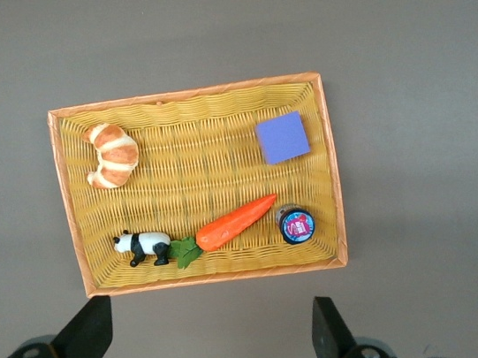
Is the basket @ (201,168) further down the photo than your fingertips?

No

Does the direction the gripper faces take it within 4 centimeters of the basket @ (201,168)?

No

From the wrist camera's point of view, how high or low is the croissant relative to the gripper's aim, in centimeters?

8.9 centimeters up

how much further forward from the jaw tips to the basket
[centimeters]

39.2 centimeters

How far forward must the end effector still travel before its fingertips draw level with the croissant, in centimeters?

34.3 centimeters

